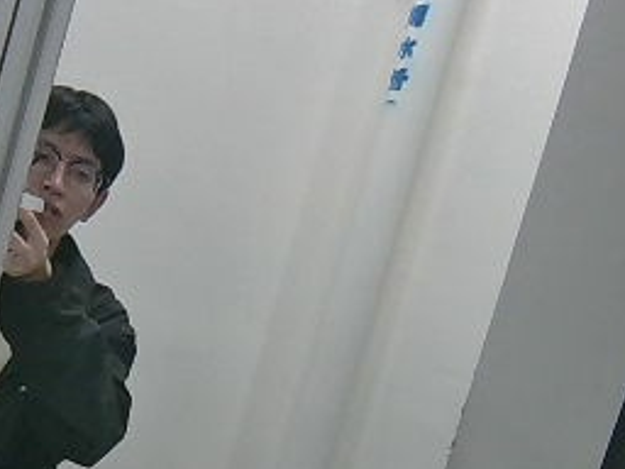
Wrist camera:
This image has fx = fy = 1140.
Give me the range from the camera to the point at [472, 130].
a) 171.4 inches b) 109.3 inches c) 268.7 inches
b)

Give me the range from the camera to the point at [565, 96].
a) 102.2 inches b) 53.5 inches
a)

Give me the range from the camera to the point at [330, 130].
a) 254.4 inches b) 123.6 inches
b)

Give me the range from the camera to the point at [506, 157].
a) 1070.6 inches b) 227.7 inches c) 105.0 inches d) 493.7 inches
c)

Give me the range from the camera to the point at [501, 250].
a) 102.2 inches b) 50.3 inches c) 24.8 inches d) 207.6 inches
a)

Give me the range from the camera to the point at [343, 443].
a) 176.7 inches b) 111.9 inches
b)

